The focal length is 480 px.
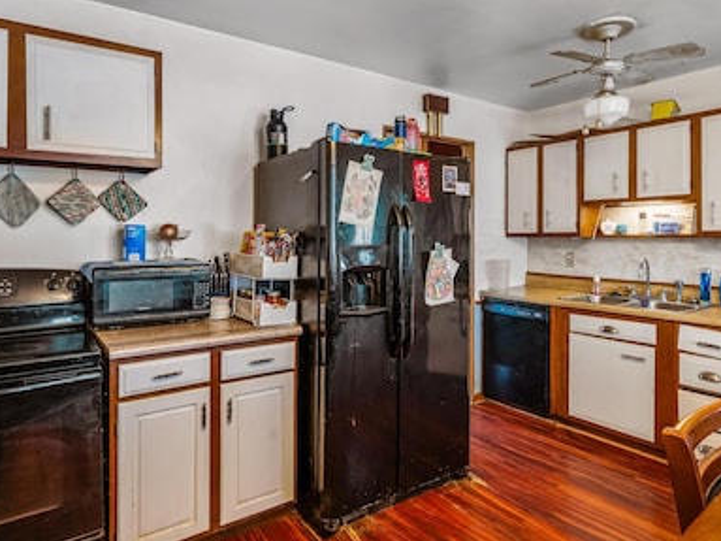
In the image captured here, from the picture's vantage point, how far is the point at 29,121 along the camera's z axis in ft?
6.68

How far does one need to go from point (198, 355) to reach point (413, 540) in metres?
1.27

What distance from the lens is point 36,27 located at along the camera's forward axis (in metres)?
2.02

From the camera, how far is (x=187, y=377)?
2.08 meters

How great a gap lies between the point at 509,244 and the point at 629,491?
2177 mm

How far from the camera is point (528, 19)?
7.89 feet

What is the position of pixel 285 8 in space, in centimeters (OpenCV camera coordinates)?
(-38, -133, 236)

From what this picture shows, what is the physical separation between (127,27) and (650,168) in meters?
3.31

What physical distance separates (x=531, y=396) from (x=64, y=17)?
367cm

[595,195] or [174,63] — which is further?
[595,195]

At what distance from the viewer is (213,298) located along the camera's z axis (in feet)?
8.32

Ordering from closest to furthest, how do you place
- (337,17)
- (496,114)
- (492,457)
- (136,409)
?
(136,409), (337,17), (492,457), (496,114)

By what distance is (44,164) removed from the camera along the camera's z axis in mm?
2260

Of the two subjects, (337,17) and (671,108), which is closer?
(337,17)

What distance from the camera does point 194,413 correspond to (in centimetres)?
211

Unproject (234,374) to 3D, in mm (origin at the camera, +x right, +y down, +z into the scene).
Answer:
(-550, 447, 2201)

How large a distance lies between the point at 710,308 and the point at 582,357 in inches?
33.2

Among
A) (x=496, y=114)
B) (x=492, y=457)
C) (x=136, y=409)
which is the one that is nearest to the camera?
(x=136, y=409)

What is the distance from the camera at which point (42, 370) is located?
1772 millimetres

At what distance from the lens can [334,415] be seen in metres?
2.29

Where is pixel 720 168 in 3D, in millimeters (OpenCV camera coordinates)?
(2221, -633, 2836)

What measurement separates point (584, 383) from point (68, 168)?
129 inches

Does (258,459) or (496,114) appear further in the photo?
(496,114)
